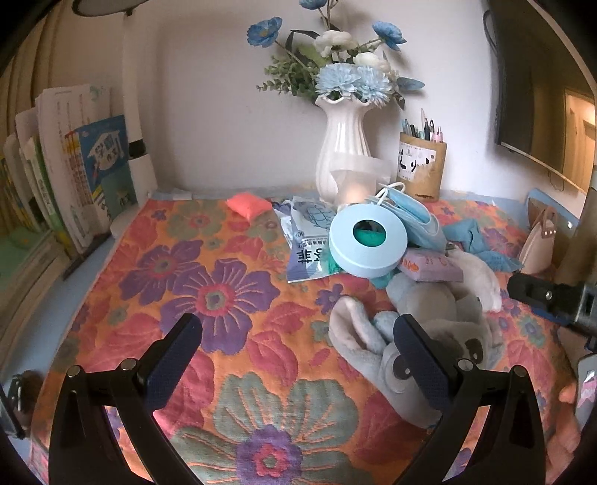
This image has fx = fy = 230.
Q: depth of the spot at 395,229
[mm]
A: 182 millimetres.
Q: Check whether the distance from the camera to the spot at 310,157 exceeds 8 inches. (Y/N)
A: Y.
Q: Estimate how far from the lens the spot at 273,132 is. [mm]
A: 383 millimetres.
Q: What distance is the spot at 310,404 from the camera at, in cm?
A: 12.5 centimetres.
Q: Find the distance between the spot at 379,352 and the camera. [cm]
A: 13.4 centimetres.
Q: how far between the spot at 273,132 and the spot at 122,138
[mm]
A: 313 millimetres.
